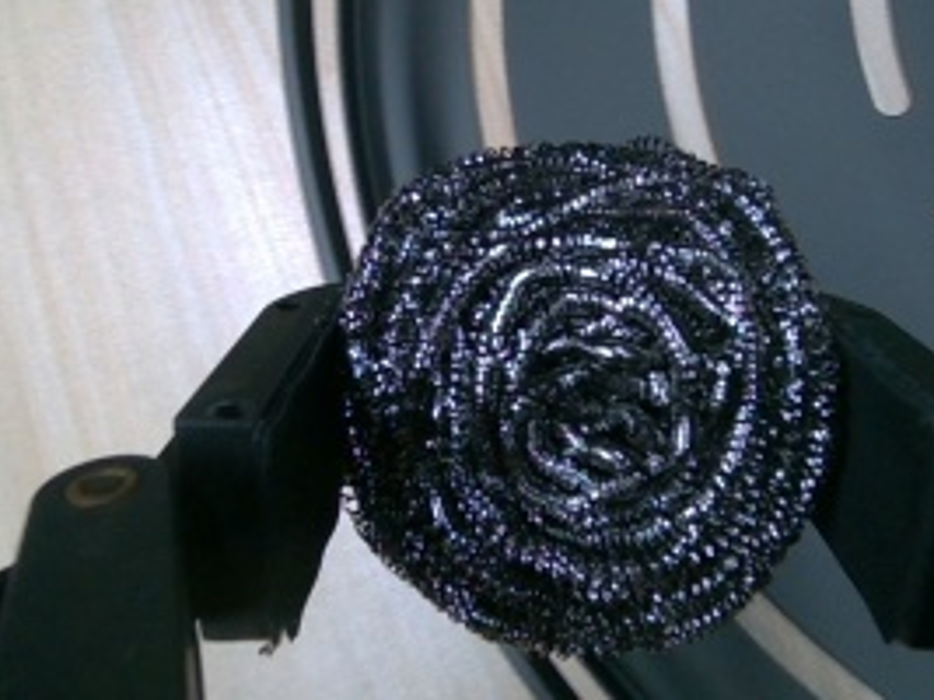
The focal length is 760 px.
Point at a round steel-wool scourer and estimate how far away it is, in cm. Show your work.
Pixel: (589, 404)
Endpoints: (584, 146), (596, 653)
Size in the image = sqrt((596 - 584)^2 + (653 - 146)^2) = 507 px
Physical size ≈ 5.0 cm
Depth = focal length * physical size / size in the image = 760 * 5.0 / 507 = 7.5 cm
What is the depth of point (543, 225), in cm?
7.4
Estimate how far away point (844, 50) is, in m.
0.156
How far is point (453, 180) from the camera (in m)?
0.077
